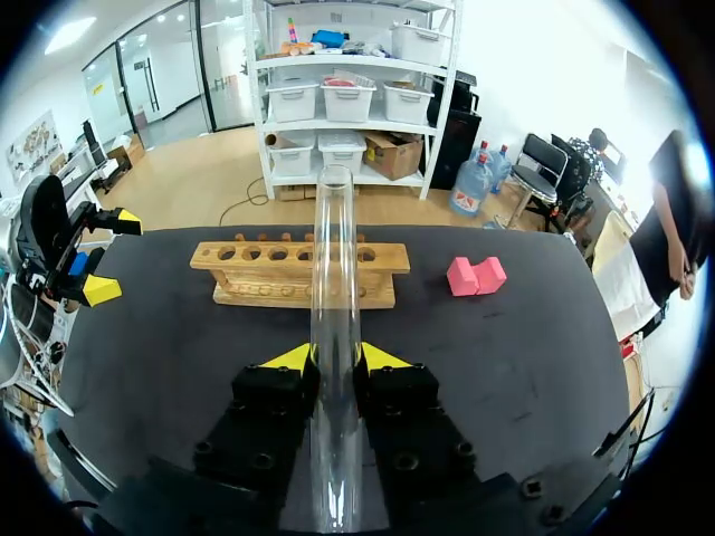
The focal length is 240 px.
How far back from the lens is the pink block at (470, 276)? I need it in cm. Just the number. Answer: 28.8
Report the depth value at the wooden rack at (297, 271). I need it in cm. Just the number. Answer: 23.4
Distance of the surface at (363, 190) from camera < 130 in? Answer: Yes.
